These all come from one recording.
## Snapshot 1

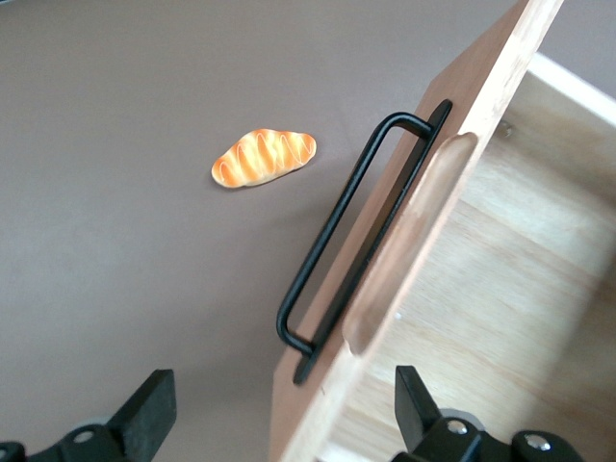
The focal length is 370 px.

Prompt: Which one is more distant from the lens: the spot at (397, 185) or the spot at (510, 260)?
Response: The spot at (510, 260)

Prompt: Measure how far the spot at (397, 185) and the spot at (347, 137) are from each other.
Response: Approximately 265 mm

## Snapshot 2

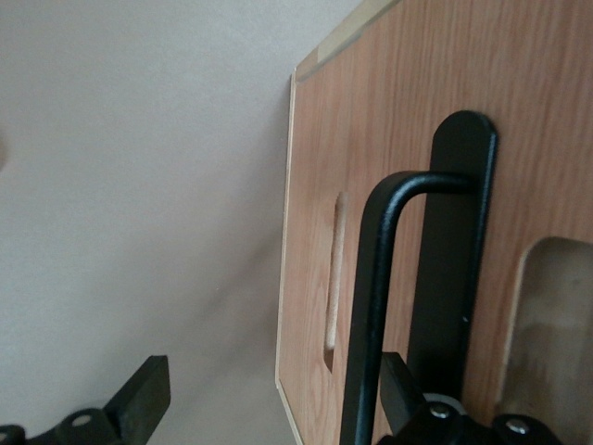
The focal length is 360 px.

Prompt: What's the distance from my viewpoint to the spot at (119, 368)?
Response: Approximately 355 mm

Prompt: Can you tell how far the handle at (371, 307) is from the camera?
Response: Approximately 121 mm

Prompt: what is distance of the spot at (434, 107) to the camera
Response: Approximately 142 mm

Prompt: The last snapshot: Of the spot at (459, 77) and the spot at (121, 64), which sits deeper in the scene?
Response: The spot at (121, 64)

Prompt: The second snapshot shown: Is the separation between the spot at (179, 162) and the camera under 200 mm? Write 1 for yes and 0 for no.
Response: 0

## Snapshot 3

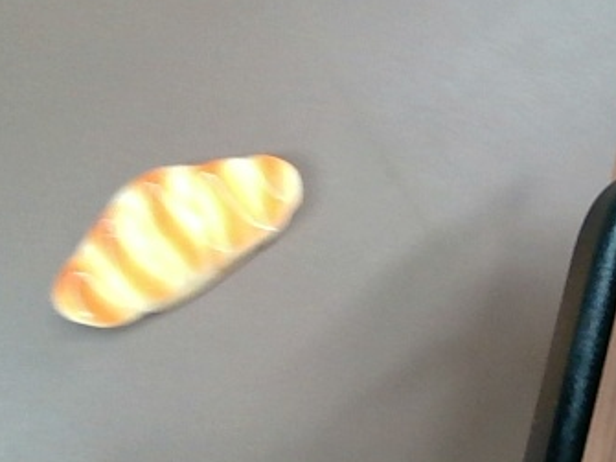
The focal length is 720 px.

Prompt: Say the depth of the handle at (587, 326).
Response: Approximately 124 mm

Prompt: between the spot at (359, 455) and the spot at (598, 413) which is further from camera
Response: The spot at (359, 455)

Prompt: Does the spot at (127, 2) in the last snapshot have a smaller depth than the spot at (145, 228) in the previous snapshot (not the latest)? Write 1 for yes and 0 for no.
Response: 0

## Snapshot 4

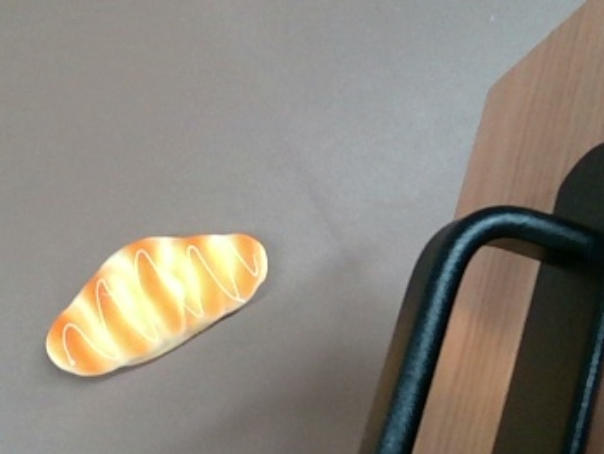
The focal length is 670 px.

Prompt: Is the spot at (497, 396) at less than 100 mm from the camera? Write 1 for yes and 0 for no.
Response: 0

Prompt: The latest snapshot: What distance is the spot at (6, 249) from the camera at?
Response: Approximately 382 mm

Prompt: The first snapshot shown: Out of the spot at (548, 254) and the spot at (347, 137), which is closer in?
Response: The spot at (548, 254)

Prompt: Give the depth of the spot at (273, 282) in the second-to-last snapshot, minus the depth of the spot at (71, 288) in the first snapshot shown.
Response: -87 mm

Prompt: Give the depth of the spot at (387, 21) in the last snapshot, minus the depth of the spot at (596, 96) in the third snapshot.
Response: 60 mm

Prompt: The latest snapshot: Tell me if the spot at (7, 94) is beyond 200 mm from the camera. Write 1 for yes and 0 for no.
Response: 1

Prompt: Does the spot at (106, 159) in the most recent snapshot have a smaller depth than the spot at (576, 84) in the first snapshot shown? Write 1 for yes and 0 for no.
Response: 0

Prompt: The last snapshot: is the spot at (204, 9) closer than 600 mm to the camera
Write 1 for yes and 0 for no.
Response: 1

